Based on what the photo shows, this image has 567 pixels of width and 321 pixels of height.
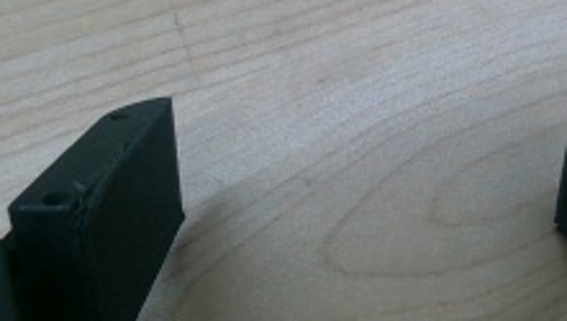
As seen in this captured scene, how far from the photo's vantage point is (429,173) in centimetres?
10.6

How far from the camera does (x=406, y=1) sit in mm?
123

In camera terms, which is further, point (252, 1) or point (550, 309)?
point (252, 1)

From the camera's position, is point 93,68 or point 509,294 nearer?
point 509,294

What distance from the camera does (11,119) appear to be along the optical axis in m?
0.124

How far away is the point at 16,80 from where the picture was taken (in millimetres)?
128

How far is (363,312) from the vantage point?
0.098 metres

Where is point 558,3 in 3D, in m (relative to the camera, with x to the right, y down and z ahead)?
(0.061, -0.035, 0.118)

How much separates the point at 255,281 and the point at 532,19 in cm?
8.1

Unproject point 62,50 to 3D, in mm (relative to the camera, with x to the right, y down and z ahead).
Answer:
(-50, -25, 130)

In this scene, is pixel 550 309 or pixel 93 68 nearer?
pixel 550 309

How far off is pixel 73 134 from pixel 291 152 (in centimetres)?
4.6

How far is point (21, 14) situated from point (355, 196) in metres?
0.091

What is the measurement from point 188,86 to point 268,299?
49 mm

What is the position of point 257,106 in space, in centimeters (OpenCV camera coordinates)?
(-0.5, -1.1, 11.7)

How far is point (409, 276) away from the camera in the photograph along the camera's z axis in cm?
9.9

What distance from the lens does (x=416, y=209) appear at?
10.4 cm

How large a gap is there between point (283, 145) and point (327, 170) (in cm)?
1.1

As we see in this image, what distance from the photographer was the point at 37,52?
0.130 meters

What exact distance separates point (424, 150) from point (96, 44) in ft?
0.253

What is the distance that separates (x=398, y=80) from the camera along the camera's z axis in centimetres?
11.5
